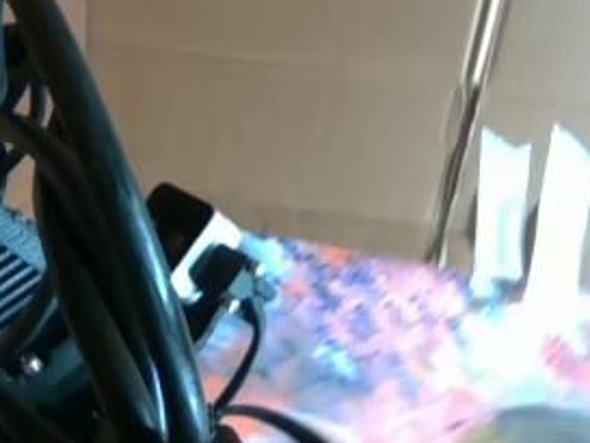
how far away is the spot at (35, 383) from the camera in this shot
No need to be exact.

0.23 m

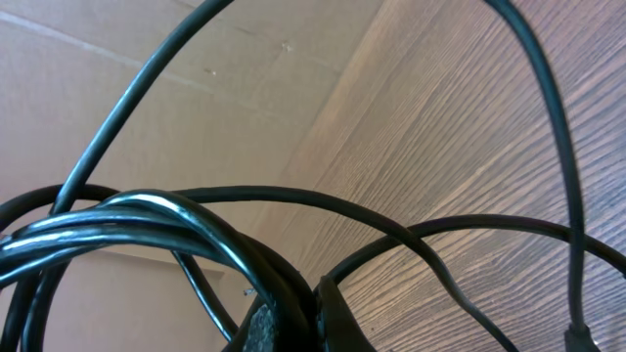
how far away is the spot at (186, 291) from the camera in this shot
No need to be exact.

1.03 m

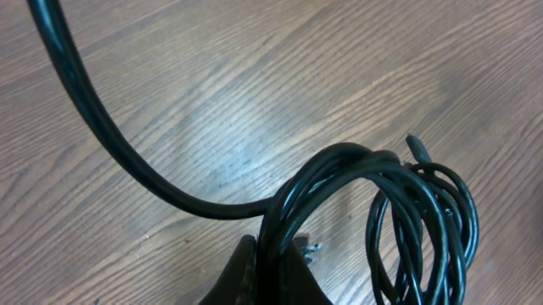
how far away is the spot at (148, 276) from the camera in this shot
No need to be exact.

0.27 m

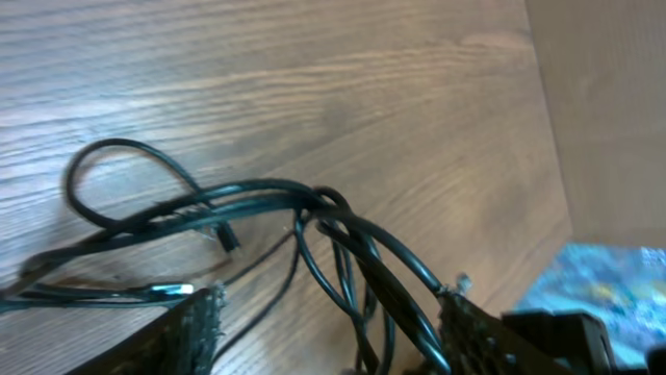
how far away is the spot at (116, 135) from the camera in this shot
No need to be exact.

0.23 m

